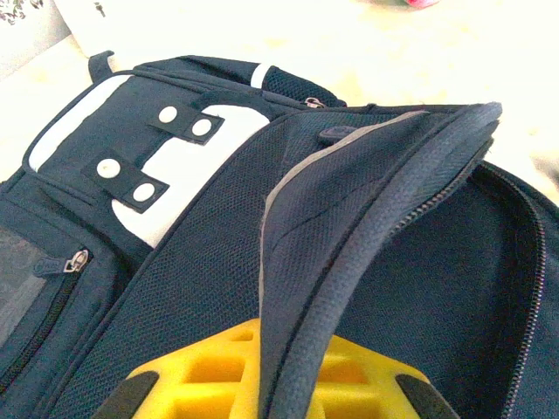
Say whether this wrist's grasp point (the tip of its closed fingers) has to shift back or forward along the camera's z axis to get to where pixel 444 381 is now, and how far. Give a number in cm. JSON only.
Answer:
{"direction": "forward", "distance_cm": 5.9}

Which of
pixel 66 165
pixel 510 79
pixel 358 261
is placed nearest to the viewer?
pixel 358 261

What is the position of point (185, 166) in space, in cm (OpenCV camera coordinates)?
(-5.7, -3.0, 22.4)

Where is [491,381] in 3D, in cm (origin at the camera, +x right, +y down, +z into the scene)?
(9.5, 7.4, 14.9)

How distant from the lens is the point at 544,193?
314 millimetres

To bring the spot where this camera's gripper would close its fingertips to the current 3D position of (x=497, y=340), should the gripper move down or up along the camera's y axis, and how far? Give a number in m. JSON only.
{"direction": "down", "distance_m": 0.025}

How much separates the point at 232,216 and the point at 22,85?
0.38 metres

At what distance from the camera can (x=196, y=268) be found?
0.17 m

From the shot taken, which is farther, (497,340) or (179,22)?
(179,22)

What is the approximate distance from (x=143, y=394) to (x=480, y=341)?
0.16 metres

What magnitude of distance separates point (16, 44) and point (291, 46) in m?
0.33

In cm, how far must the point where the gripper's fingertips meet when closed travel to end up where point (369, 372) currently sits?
3.4

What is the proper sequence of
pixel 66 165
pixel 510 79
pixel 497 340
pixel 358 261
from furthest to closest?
pixel 510 79
pixel 66 165
pixel 497 340
pixel 358 261

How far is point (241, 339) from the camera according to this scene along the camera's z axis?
0.08 metres

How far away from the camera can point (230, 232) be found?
181 mm

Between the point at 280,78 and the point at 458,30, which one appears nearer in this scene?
the point at 280,78

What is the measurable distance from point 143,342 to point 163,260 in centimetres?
4.1

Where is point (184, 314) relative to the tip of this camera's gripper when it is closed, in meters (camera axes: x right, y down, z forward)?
(-0.044, 0.016, 0.074)

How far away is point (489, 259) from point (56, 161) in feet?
0.93

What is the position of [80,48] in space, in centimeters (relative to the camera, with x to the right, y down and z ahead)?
(-23.2, -19.7, 40.9)

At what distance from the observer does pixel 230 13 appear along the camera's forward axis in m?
0.43

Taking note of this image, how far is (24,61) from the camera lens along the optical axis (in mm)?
417

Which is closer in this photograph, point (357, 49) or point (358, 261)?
point (358, 261)

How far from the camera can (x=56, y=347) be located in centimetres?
19.4

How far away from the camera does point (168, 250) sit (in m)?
0.18

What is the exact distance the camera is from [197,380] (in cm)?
6.8

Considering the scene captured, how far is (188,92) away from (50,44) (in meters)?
0.30
